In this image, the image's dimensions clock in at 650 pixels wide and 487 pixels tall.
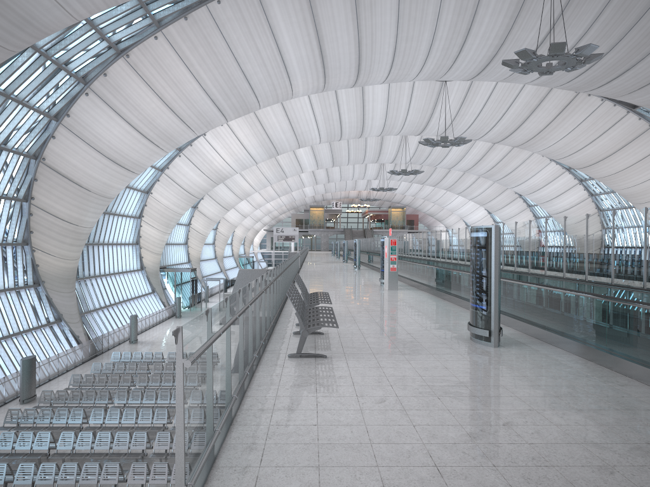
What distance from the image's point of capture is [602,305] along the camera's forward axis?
24.9 feet

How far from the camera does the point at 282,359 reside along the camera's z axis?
7610 mm

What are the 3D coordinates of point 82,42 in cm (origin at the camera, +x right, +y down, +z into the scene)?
(-1008, -834, 2337)

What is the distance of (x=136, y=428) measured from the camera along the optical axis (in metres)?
18.6

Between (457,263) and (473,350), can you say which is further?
(457,263)

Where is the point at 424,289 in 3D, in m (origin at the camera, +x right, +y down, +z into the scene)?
(3.35, 1.55, 19.00)

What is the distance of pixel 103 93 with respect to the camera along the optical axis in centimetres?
2694

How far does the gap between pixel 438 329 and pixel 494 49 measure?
2445cm

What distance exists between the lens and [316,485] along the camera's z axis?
12.0ft

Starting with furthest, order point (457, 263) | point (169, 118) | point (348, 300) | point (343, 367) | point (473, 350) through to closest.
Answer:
point (169, 118) > point (457, 263) > point (348, 300) > point (473, 350) > point (343, 367)

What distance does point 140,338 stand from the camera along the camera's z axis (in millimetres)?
38348

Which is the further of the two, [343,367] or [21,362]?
[21,362]

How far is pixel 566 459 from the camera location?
13.6 feet

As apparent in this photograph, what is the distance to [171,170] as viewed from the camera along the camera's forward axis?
4596 cm

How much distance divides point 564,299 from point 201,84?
24134 millimetres

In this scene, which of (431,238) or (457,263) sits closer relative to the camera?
(457,263)

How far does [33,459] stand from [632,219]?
17.3 meters

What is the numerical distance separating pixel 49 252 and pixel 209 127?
11.4 metres

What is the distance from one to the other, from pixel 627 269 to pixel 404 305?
5.94 meters

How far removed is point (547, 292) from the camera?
367 inches

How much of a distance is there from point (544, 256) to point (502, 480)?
10266 mm

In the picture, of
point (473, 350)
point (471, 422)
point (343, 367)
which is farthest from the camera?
point (473, 350)

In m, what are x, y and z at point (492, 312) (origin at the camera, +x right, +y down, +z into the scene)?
(2.58, 1.06, 8.65)
